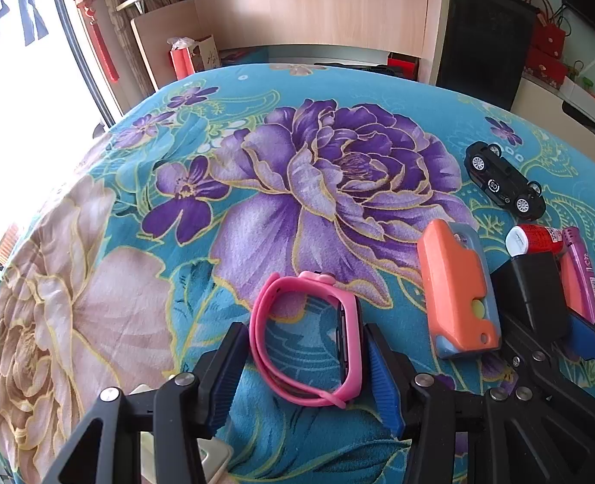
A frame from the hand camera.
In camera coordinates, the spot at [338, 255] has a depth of 14.1 cm.
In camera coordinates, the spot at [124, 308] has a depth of 13.0 cm.
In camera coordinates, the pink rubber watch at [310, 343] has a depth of 11.5 cm.
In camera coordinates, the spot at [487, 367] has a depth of 9.8 cm.
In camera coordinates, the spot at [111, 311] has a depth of 12.9 cm.
